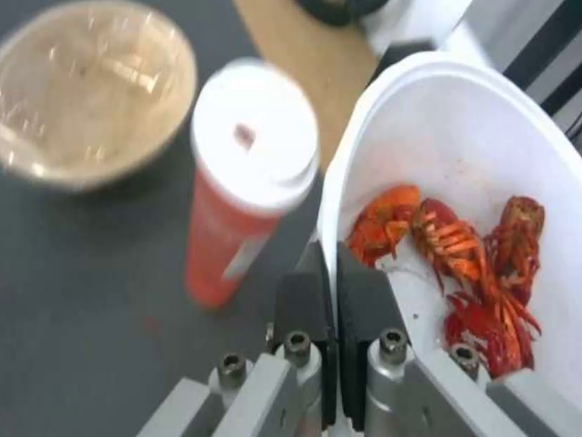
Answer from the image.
point (266, 102) camera range: 24.6 centimeters.
point (439, 126) depth from viewpoint: 20.2 centimeters.
d(point (170, 170), point (319, 30)): 40.2 centimeters.
point (156, 272) observed depth: 36.9 centimeters.
